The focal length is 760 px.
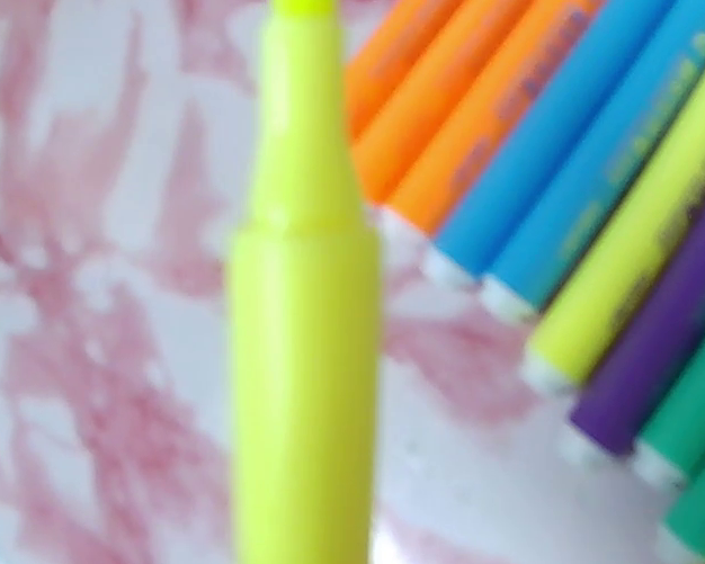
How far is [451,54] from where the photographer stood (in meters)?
0.183

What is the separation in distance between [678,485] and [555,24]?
111 mm

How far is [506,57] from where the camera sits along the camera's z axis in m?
0.176

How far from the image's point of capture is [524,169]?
168 mm

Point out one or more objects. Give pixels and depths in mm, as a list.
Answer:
- yellow marker (304, 318): 66 mm

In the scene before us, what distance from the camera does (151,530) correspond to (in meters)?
0.213

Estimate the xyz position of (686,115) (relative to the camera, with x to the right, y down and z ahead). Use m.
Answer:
(0.075, -0.038, 0.154)

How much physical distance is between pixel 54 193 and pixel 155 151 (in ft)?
0.165

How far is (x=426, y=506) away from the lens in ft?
0.581

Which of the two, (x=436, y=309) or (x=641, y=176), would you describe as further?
(x=436, y=309)

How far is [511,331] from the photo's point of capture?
0.177 metres

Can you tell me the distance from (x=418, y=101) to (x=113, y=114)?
125mm

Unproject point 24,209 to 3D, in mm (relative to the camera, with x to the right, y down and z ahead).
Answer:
(-125, -29, 269)

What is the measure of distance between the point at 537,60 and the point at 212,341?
11.9 cm

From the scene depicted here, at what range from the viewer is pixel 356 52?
212 mm

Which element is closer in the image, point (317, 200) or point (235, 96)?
point (317, 200)

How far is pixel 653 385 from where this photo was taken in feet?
0.483

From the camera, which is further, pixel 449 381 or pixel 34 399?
pixel 34 399
